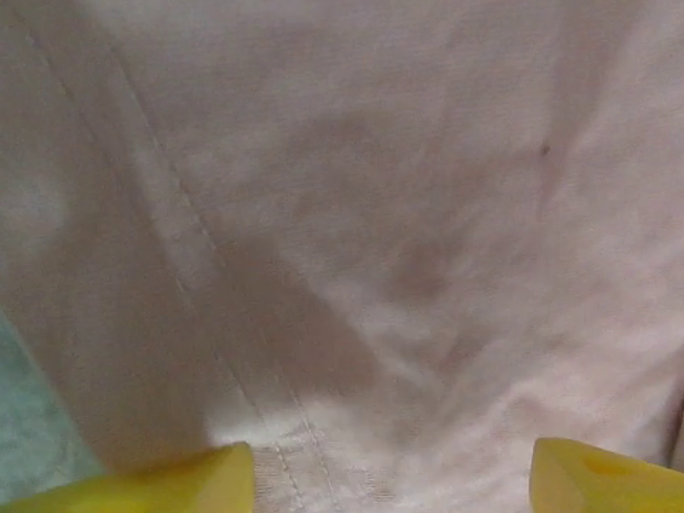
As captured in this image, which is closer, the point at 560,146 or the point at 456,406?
the point at 560,146

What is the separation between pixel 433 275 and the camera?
0.271ft

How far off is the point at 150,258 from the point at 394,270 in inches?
1.28

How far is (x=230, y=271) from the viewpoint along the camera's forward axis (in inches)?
2.89

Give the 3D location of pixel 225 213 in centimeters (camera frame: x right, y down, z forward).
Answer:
(-1.4, -0.5, 6.9)

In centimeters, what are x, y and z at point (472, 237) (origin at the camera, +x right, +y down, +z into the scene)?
(1.9, -0.3, 8.1)

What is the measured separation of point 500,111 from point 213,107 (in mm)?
36

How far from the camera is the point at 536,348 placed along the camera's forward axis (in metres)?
0.097

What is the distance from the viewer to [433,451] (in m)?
0.105

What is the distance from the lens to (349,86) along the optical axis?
0.065 meters

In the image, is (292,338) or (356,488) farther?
(356,488)

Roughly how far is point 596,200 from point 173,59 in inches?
2.47

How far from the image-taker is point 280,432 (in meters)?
0.091

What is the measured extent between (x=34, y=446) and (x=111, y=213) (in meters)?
0.038

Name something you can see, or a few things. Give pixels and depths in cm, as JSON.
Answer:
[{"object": "pink cloth", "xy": [388, 201], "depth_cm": 7.4}]

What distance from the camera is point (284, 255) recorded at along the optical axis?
0.074 metres

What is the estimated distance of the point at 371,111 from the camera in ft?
0.220

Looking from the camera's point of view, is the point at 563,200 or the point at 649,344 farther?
the point at 649,344
